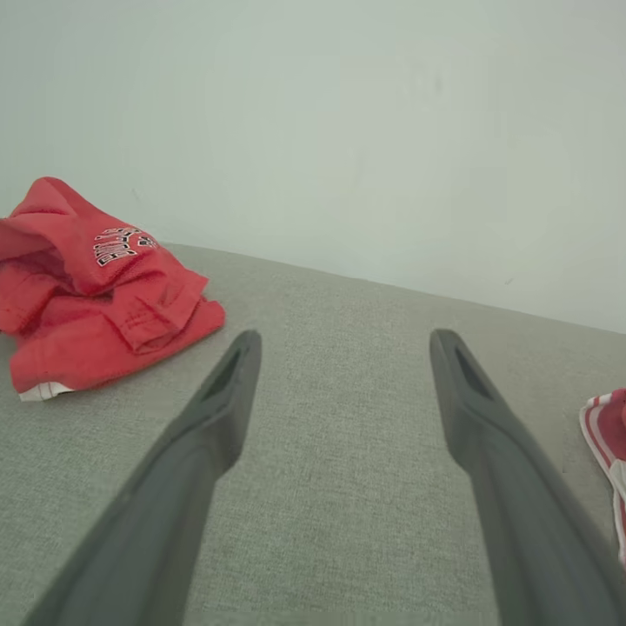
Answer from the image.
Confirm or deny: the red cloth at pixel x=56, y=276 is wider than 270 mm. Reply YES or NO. NO
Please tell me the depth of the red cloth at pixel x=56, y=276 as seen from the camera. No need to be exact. 29 cm from the camera.
